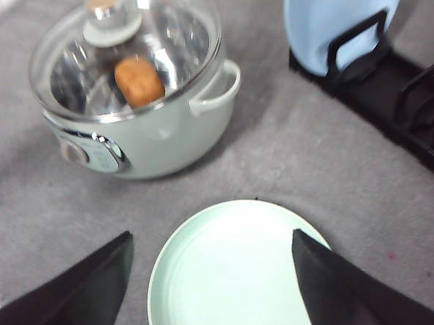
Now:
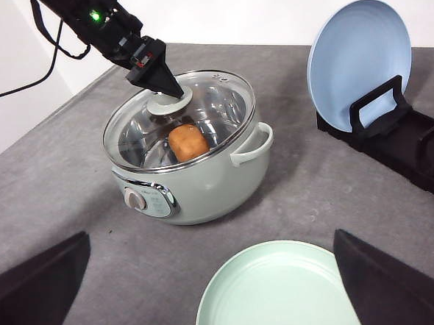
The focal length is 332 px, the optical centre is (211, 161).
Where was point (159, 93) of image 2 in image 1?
[100, 15]
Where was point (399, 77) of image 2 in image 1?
[384, 13]
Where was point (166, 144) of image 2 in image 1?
[112, 82]
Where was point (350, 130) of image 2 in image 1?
[325, 72]
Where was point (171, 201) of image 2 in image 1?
[119, 155]
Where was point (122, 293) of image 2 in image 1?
[66, 255]
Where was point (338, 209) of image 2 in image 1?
[306, 163]
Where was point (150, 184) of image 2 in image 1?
[92, 137]
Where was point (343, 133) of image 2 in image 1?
[318, 76]
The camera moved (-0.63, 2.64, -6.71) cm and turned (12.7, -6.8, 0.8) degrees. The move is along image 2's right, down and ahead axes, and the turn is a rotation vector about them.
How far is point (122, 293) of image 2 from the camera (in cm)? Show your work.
Match in image 1: (66, 255)
Lens distortion: small
Without the rotation = (66, 255) rotated by (-12.7, 6.8, -0.8) degrees = (102, 337)
Parallax in y = 337 - 293 = 44 px
Pixels from centre = 337 - 161 = 176 px
Depth = (focal length · move down - pixels from centre · move ahead) / parallax = (332 · 2.64 - 176 · (-6.71)) / 44 = (876.48 - (-1180.96)) / 44 = 2057.44 / 44 = 46.8 cm
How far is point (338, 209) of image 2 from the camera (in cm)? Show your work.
Match in image 1: (306, 163)
Lens distortion: small
Without the rotation = (306, 163) rotated by (-12.7, 6.8, -0.8) degrees = (354, 238)
Parallax in y = 238 - 209 = 29 px
Pixels from centre = 238 - 161 = 77 px
Depth = (focal length · move down - pixels from centre · move ahead) / parallax = (332 · 2.64 - 77 · (-6.71)) / 29 = (876.48 - (-516.67)) / 29 = 1393.15 / 29 = 48.0 cm
